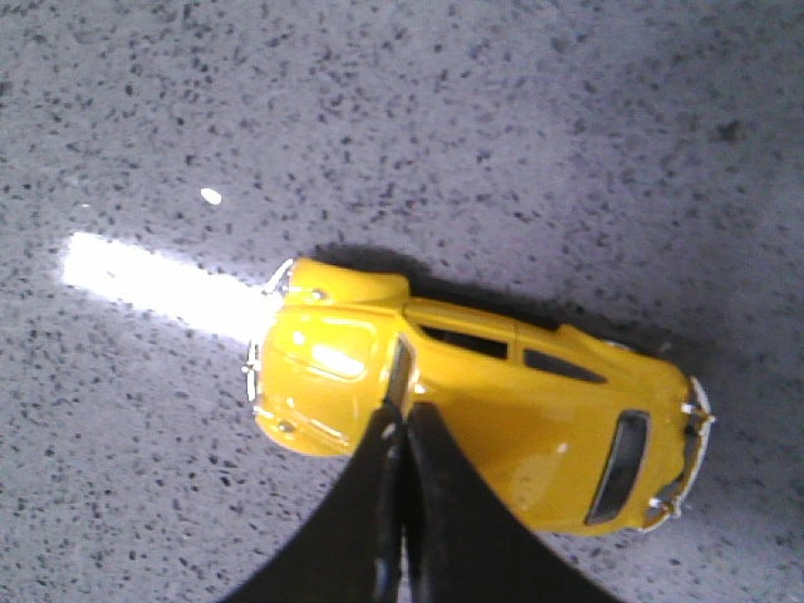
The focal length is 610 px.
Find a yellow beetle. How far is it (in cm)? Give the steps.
Location: (584, 430)
Edge pixels: (259, 331), (695, 474)
Size in pixels = sqrt((695 - 259)^2 + (474 - 331)^2) = 459 px
True size: about 10.5 cm
Depth = focal length * true size / size in pixels = 610 * 10.5 / 459 = 14.0 cm
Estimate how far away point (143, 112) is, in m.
0.17
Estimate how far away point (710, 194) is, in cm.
15.6
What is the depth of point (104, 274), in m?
0.18
